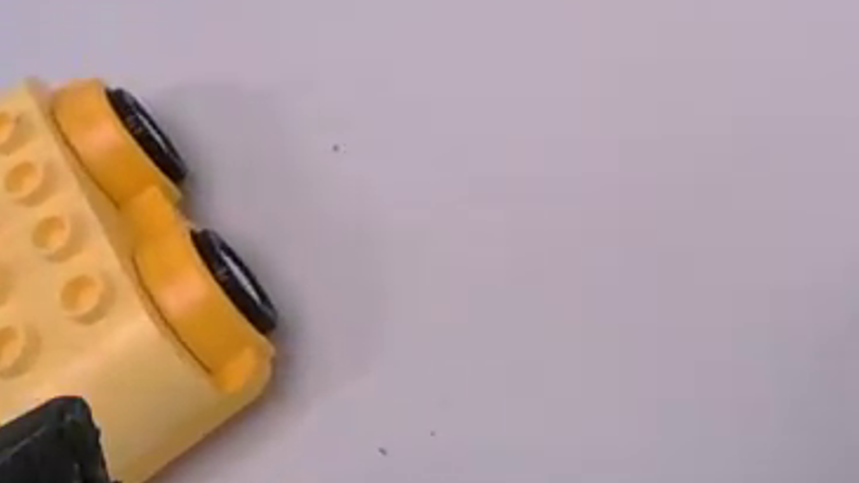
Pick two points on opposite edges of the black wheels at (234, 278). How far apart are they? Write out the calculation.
Real span: about 2.7 cm
Opposite edges: (198, 229), (274, 331)
Span in the image = sqrt((274 - 198)^2 + (331 - 229)^2) = 127 px
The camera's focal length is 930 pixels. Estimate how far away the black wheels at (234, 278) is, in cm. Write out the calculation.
Distance from the camera = focal length * real span / span in the image = 930 * 2.7 / 127 = 19.8 cm
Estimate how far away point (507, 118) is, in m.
0.228
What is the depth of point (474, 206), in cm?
21.8
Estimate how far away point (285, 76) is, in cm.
24.3
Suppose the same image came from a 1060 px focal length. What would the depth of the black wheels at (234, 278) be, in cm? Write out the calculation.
Distance from the camera = focal length * real span / span in the image = 1060 * 2.7 / 127 = 22.5 cm
